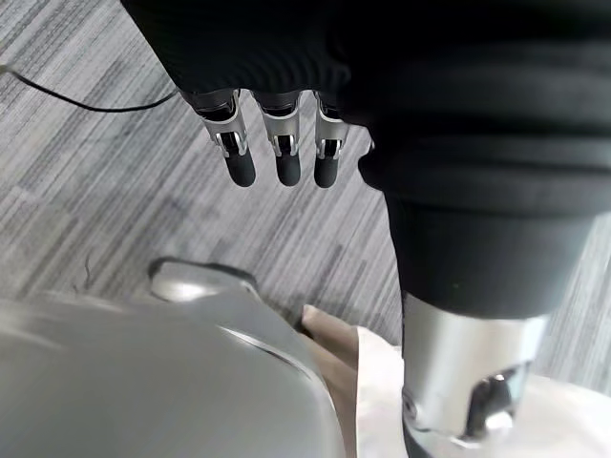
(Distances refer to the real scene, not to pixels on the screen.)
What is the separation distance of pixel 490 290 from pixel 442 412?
0.033 meters

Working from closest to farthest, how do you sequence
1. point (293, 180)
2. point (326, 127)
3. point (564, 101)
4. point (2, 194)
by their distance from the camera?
point (564, 101) → point (326, 127) → point (293, 180) → point (2, 194)

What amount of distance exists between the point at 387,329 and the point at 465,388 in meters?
0.624

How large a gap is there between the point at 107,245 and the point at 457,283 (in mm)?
588

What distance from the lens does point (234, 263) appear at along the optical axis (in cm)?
56.3

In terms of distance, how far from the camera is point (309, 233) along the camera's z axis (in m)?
0.612

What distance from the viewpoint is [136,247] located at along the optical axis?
0.516m

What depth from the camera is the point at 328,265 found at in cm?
61.8

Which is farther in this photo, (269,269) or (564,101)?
(269,269)

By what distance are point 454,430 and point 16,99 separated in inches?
28.76

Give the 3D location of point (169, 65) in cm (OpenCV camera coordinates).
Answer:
(-4.0, -4.8, 8.1)

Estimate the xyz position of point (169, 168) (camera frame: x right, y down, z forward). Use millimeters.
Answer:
(-270, -131, 543)

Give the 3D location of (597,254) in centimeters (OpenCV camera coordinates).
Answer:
(78.2, 4.4, 79.3)

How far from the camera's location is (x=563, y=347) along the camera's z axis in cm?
74.2

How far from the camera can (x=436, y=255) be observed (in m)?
0.061

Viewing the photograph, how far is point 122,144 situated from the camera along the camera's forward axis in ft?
1.709

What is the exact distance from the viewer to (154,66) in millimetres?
548

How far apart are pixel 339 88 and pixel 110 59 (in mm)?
659

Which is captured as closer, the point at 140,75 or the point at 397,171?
the point at 397,171

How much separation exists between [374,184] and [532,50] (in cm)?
3.3

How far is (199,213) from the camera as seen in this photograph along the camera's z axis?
551 mm

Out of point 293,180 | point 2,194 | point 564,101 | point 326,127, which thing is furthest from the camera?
point 2,194

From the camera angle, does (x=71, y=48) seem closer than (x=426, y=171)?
No
